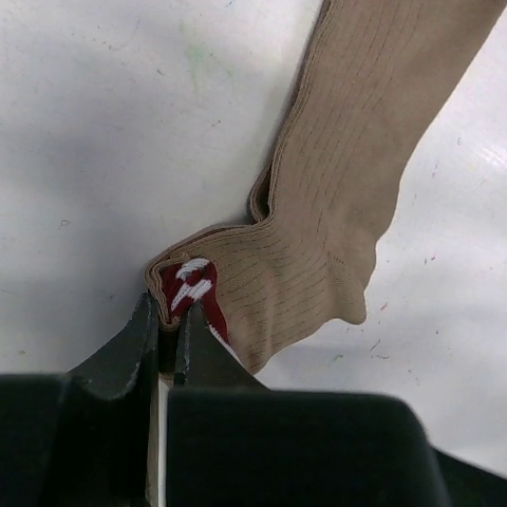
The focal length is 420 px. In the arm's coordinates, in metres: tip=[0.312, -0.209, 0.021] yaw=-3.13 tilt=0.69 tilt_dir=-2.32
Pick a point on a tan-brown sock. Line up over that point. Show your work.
Tan-brown sock: pixel (353, 180)
Going straight down, the gripper lands at: (161, 291)
Error right in the image ~ 0.089 m
Error up in the image ~ 0.036 m
Image right, in the arm's axes = (cos(yaw), sin(yaw)) = (cos(-3.13), sin(-3.13)) = (-1.000, -0.012)
Image up, in the arm's axes = (-sin(yaw), cos(yaw)) = (0.012, -1.000)
Move = error right * image right + error up * image up = 0.089 * (-1.000, -0.012) + 0.036 * (0.012, -1.000) = (-0.089, -0.037) m
Goal = tip + move = (0.312, -0.209) + (-0.089, -0.037) = (0.223, -0.246) m
Length of the move = sqrt((-0.089)**2 + (-0.037)**2) = 0.096 m
Already lined up (within 0.02 m)? 0.096 >= 0.02, so no
